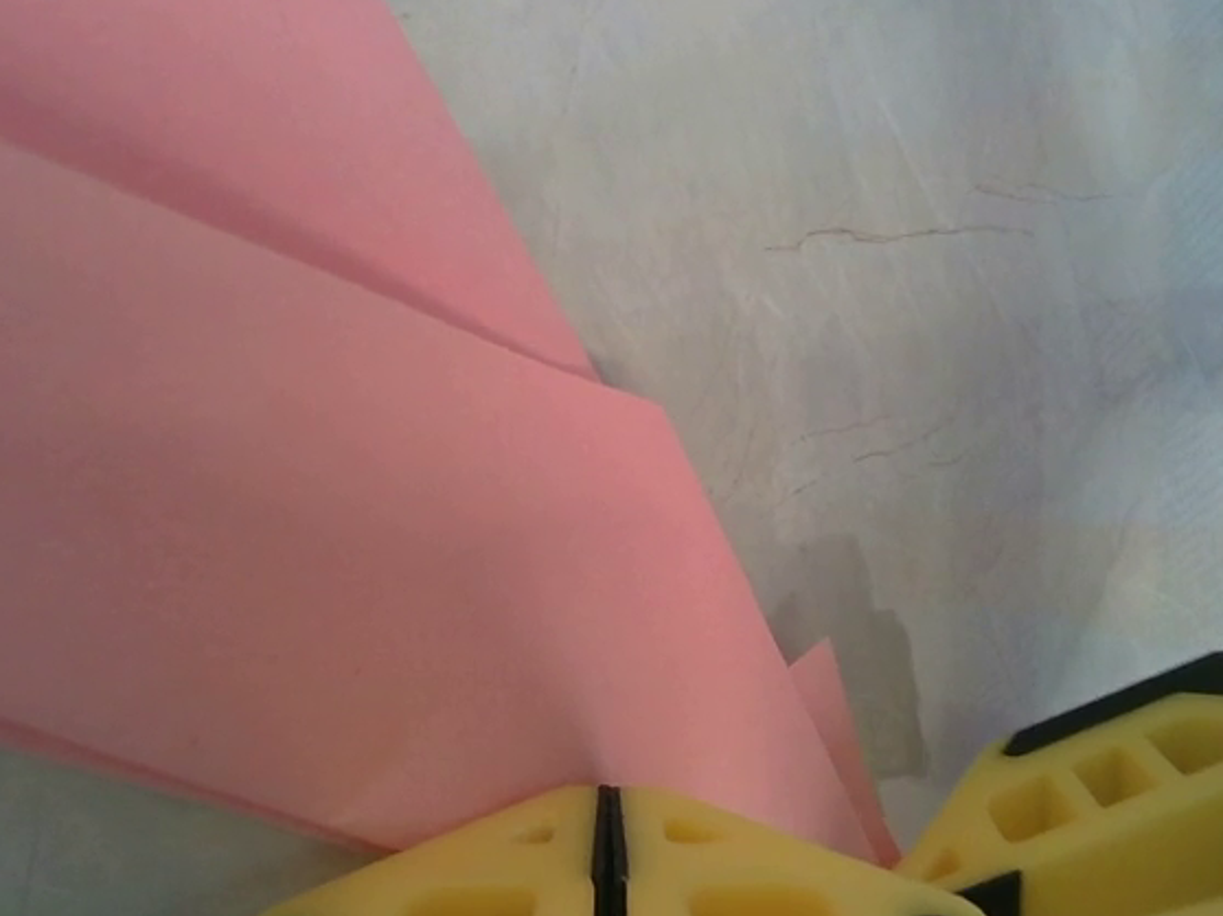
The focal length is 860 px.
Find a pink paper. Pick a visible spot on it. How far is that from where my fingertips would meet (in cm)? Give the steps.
Where the fingertips would meet: at (608, 830), depth ≈ 9.3 cm
Pink paper: at (294, 551), depth ≈ 6.9 cm
Forward = object depth - fingertip depth = 6.9 - 9.3 = -2.4 cm
Right of the fingertips ≈ -2.6 cm
Down from the fingertips ≈ -3.1 cm
Distance = sqrt(forward^2 + right^2 + down^2) = sqrt((-2.4)^2 + (-2.6)^2 + (-3.1)^2) = 4.7 cm
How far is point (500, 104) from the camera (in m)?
0.09
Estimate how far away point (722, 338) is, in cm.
10.6
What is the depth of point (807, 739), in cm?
11.3
